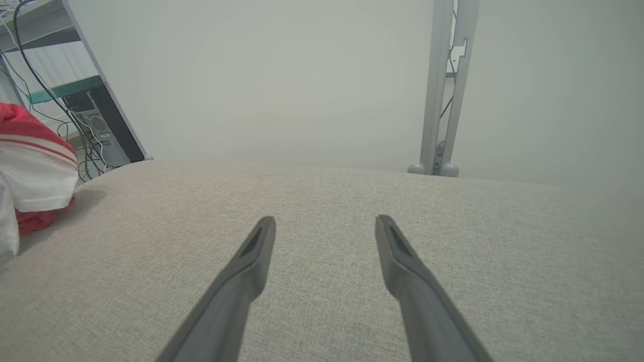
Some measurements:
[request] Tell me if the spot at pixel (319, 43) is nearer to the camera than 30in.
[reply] yes
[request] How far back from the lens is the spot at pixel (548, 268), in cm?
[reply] 19cm
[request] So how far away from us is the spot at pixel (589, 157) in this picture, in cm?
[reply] 48cm
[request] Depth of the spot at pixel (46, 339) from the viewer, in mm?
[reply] 195mm
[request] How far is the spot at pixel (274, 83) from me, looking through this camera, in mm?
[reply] 617mm
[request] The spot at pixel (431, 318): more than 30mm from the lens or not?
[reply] yes
